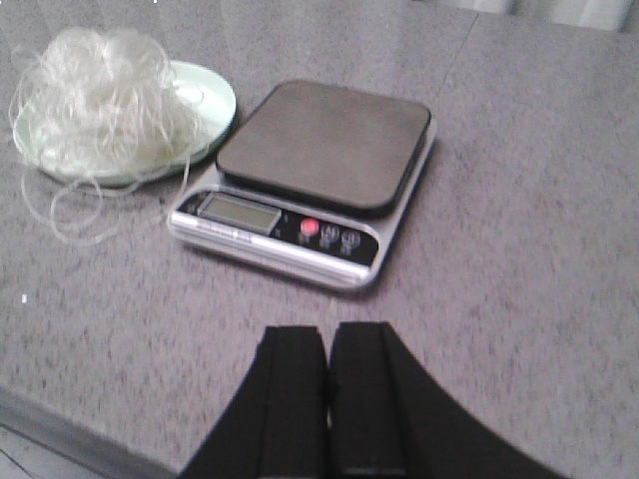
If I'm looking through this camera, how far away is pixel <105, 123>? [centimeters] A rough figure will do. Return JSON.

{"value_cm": 35}

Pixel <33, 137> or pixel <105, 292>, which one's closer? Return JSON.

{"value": "pixel <105, 292>"}

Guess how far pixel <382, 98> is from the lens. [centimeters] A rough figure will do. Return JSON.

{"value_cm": 42}

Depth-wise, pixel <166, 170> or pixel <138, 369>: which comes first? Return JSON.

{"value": "pixel <138, 369>"}

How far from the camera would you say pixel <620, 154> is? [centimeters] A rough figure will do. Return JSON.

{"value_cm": 43}

